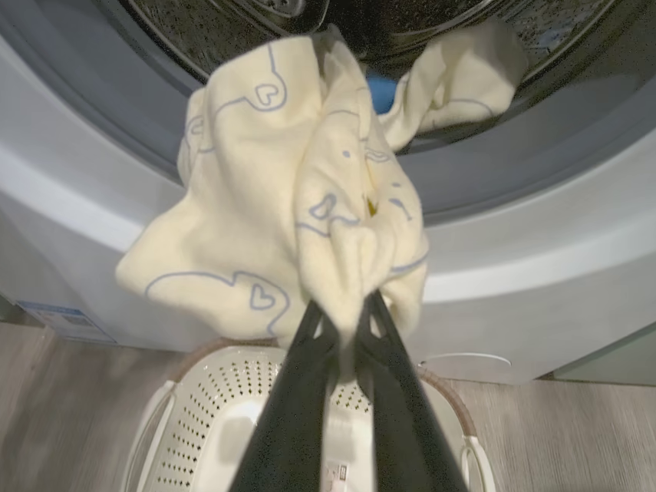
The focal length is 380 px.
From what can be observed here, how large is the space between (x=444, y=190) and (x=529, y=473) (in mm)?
434

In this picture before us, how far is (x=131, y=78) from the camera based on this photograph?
214mm

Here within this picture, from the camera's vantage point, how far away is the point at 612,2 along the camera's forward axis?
0.569 ft

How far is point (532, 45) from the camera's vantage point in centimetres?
21.3

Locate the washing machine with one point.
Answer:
(588, 237)

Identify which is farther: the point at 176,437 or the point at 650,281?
the point at 176,437

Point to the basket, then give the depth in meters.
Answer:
(189,421), 0.395 meters

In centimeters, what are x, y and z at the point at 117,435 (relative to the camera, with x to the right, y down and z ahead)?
(-25.2, 22.7, 45.9)

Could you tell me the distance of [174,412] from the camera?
0.36 m

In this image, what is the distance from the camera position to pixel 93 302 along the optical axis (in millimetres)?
357

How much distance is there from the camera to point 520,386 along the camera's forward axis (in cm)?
52.1

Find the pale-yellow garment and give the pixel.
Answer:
(290, 220)

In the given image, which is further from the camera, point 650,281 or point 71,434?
point 71,434

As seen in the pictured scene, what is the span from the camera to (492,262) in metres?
0.26

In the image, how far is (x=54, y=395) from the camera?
0.48 metres

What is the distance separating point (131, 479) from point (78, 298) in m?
0.16

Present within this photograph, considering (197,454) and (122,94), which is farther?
(197,454)

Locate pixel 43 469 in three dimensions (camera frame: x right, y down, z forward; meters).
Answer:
(-0.326, 0.256, 0.436)

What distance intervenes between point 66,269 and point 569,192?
1.179ft

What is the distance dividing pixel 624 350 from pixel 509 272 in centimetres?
20.1
